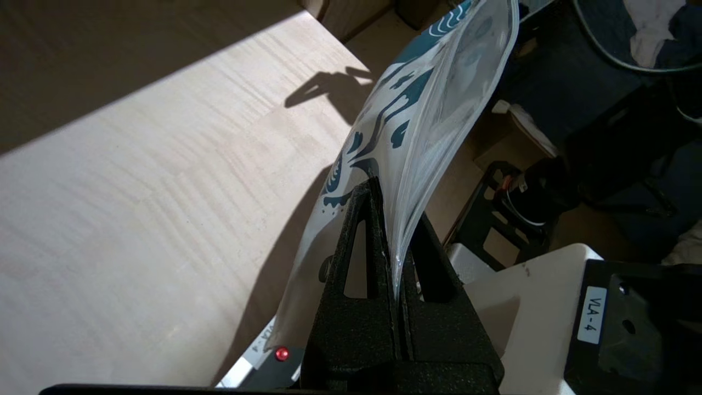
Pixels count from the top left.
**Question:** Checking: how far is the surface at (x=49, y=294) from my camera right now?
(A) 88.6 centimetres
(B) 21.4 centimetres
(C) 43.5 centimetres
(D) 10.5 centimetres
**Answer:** B

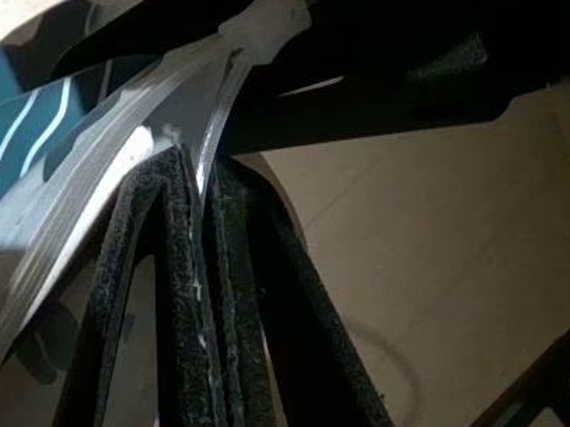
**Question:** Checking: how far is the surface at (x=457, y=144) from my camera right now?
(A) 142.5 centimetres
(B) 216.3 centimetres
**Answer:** A

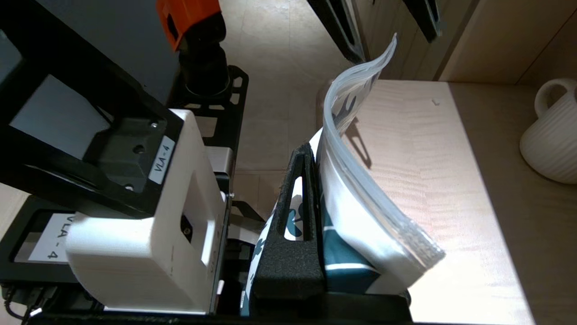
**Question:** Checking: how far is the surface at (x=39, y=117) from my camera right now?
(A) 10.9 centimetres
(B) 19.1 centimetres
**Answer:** B

